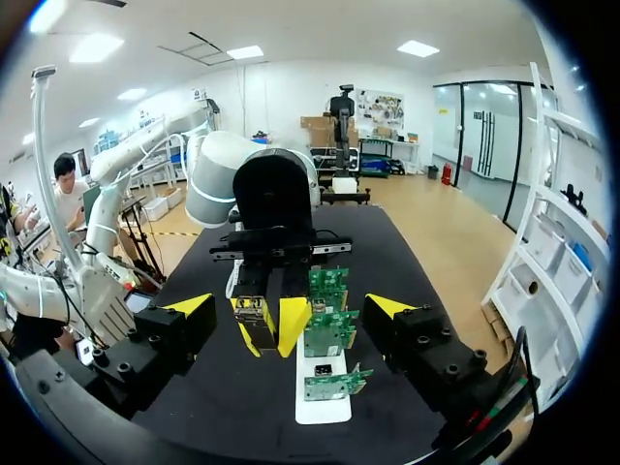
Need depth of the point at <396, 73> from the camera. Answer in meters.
3.242
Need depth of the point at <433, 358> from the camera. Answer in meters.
0.045
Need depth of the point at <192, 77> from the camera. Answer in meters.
3.351
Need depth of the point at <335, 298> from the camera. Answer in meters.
0.305
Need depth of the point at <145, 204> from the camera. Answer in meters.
2.641
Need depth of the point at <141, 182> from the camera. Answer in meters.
4.303
